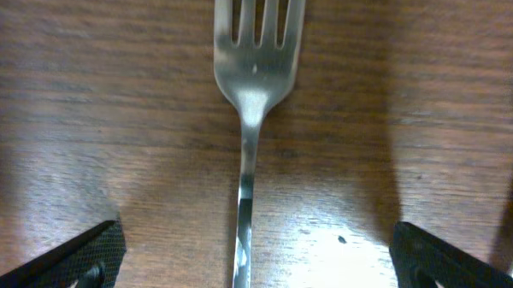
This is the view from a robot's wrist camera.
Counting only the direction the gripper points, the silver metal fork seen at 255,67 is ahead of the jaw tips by 1.0 cm.
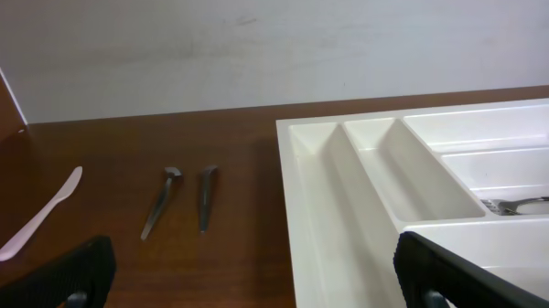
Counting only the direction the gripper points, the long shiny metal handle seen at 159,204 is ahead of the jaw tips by 23.0 cm.
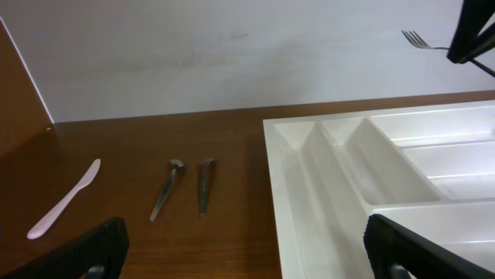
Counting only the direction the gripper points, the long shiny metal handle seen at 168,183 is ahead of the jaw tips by 25.2 cm.
